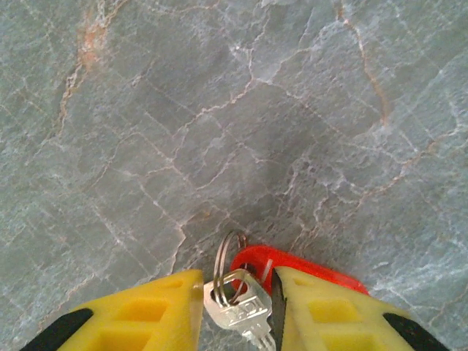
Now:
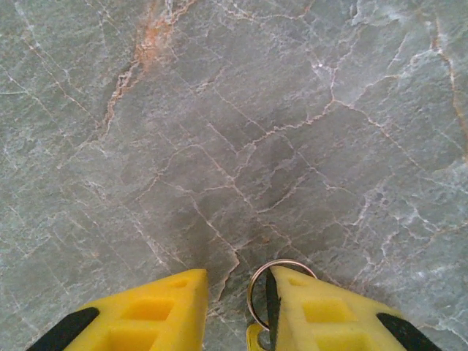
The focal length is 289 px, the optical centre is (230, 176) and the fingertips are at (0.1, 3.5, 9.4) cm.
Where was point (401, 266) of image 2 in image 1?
[335, 230]
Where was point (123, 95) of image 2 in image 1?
[72, 94]
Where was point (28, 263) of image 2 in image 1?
[10, 250]
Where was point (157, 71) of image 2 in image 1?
[98, 70]
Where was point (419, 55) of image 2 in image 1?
[327, 28]
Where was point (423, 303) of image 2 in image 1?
[359, 265]
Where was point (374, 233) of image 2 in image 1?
[305, 201]
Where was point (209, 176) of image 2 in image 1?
[151, 160]
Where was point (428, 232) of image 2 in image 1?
[356, 196]
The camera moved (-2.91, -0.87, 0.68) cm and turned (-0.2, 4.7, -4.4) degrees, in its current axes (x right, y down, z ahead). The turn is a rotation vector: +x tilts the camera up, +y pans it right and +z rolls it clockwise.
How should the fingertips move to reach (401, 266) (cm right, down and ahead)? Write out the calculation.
In image 1: (335, 230)
Lens distortion: small
With the camera's turn undone = (335, 230) rotated by (0.2, -4.7, 4.4) degrees = (305, 234)
Shift in x = 305 - 401 = -96 px
Pixels from centre = 305 - 230 = 75 px
Depth = (focal length × move right - pixels from centre × move ahead) / shift = (289 × (-2.91) - 75 × 0.68) / (-96) = (-840.99 - 51) / (-96) = -891.99 / (-96) = 9.3 cm
Right of the camera = (x - centre x) × depth / focal length = (401 - 230) × 9.3 / 289 = 5.5 cm
Down from the camera = (y - centre y) × depth / focal length = (266 - 176) × 9.3 / 289 = 2.9 cm
From the fingertips = (right, down, depth) - fingertips = (5.5, 2.9, 9.3) - (0.1, 3.5, 9.4) = (5.4, -0.6, -0.1) cm
Would the fingertips close on that exact spot? no
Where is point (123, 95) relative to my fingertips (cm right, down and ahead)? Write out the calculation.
In image 1: (72, 94)
Lens distortion: small
With the camera's turn undone = (72, 94) rotated by (0.2, -4.7, 4.4) degrees = (47, 75)
Shift in x = 47 - 123 = -76 px
Pixels from centre = 47 - 230 = -183 px
Depth = (focal length × move right - pixels from centre × move ahead) / shift = (289 × (-2.91) - (-183) × 0.68) / (-76) = (-840.99 - (-124.44)) / (-76) = -716.55 / (-76) = 9.4 cm
Right of the camera = (x - centre x) × depth / focal length = (123 - 230) × 9.4 / 289 = -3.5 cm
Down from the camera = (y - centre y) × depth / focal length = (95 - 176) × 9.4 / 289 = -2.6 cm
From the fingertips = (right, down, depth) - fingertips = (-3.5, -2.6, 9.4) - (0.1, 3.5, 9.4) = (-3.6, -6.1, 0.0) cm
Would the fingertips close on that exact spot? no
